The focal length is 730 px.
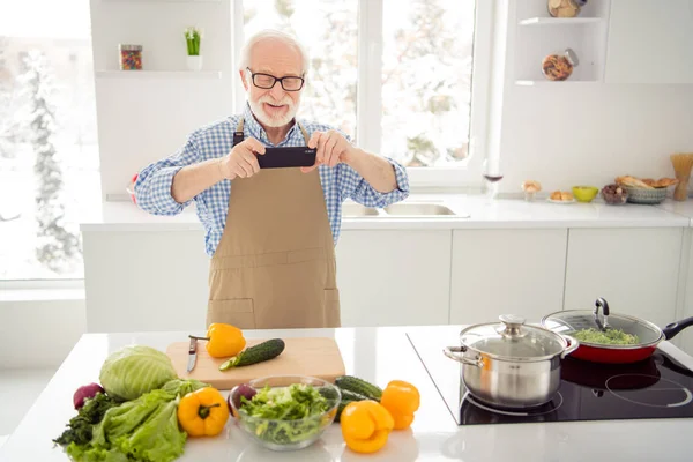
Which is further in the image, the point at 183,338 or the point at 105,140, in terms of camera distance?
the point at 105,140

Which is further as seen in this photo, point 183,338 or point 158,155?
point 158,155

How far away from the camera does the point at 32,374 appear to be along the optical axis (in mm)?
3664

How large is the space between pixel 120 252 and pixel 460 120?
75.4 inches

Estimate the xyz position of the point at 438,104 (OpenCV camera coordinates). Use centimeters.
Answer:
(49, -67, 387)

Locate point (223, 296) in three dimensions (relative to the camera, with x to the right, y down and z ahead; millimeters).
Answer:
(-363, 193, 2141)

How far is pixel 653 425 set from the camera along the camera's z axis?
1.42 meters

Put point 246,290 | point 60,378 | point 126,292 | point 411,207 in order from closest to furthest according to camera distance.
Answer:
point 60,378 < point 246,290 < point 126,292 < point 411,207

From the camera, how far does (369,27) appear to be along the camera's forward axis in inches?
147

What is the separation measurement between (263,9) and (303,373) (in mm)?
2560

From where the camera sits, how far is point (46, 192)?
385 cm

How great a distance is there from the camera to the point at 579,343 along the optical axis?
1.65m

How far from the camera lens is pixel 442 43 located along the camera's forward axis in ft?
12.5

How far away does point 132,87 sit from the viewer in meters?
3.51

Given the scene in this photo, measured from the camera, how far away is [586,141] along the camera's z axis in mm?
3861

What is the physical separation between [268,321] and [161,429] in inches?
36.0

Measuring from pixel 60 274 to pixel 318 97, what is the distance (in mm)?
1692

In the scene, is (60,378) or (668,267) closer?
(60,378)

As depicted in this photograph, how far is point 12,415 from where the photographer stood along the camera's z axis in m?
3.24

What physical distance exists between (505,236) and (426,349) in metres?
1.53

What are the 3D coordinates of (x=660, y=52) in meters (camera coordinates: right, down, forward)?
(1.49, -0.85, 3.44)

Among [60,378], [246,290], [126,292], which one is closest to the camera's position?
[60,378]

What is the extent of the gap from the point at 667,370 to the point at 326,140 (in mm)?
1002
